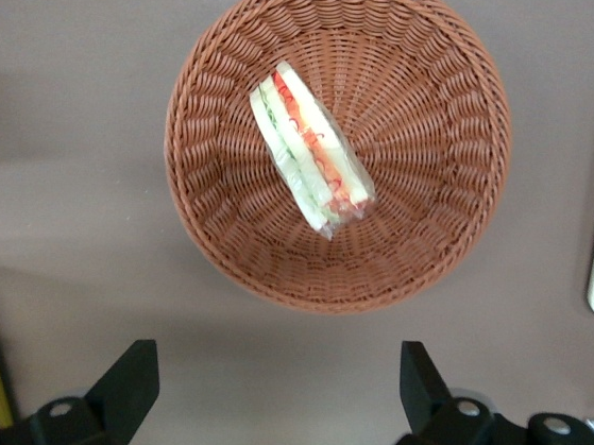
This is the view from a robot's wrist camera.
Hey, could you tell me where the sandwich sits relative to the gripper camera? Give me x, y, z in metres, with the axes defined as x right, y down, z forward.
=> (-0.002, -0.046, 0.300)
